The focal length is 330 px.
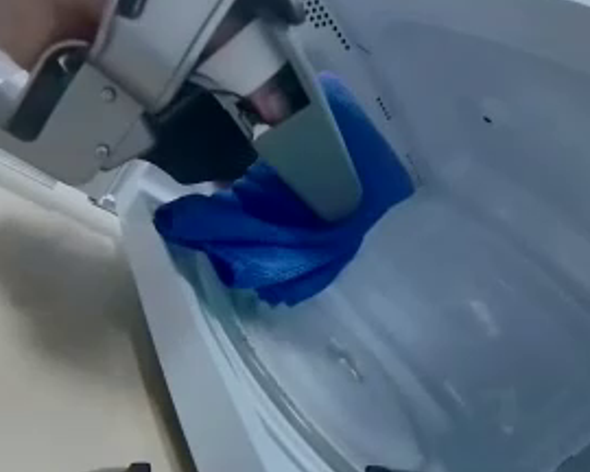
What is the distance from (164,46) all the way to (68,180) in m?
0.07

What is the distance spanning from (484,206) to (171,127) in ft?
0.97

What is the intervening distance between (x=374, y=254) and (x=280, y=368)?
10.52 inches

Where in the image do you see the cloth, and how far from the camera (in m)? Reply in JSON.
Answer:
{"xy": [276, 232], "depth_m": 0.170}

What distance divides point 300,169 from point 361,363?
16.2cm

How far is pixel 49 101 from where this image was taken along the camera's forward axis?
106mm

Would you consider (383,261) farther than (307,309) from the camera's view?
Yes

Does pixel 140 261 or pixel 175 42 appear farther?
pixel 140 261

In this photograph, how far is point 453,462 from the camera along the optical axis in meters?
0.22

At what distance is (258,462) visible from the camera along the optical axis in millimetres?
88

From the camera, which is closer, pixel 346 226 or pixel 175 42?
pixel 175 42

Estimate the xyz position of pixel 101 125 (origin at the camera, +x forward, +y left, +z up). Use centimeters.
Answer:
(11.0, 6.9, 4.4)

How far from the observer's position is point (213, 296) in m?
0.15

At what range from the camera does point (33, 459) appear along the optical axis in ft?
0.24

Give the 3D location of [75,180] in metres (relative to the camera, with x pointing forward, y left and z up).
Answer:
(0.119, 0.089, 0.026)

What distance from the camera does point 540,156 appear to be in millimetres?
214

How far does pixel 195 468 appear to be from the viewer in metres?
0.12

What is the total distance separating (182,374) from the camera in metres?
0.12
